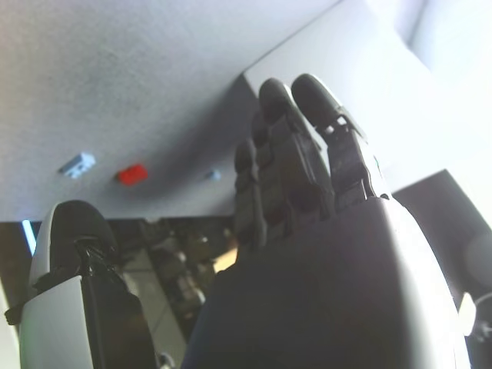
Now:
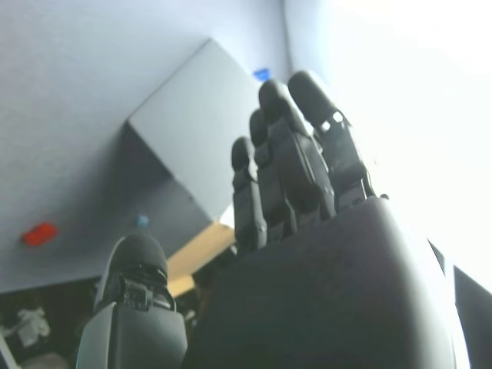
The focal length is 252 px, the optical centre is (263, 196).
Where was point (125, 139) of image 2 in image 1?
[235, 92]
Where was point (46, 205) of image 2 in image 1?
[145, 149]
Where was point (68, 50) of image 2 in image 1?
out of view
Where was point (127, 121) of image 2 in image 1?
[242, 74]
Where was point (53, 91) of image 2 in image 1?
[188, 29]
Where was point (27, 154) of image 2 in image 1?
[144, 96]
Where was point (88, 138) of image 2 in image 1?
[201, 87]
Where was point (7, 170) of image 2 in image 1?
[123, 109]
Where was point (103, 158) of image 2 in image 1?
[206, 110]
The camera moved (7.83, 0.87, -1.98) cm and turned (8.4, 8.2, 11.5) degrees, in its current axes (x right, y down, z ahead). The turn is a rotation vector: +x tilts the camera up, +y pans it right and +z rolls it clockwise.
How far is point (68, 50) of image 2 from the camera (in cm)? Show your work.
Same point in image 1: out of view, so can't triangulate
Estimated depth: about 20.9 cm
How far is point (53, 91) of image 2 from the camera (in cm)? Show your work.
Same point in image 1: (188, 29)
Lens distortion: small
Without the rotation = (188, 29) rotated by (-8.4, -8.2, -11.5) degrees = (126, 90)
Parallax in x = 126 - 53 = 73 px
Pixels from centre = 126 - 263 = -137 px
Depth = (focal length * move right - pixels from centre * move ahead) / parallax = (252 * 7.83 - (-137) * (-1.98)) / 73 = (1973.16 - 271.26) / 73 = 1701.9 / 73 = 23.3 cm
